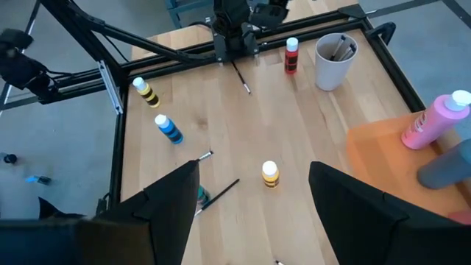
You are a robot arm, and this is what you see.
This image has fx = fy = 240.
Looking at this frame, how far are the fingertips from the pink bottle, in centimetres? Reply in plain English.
My estimate: 44.9 centimeters.
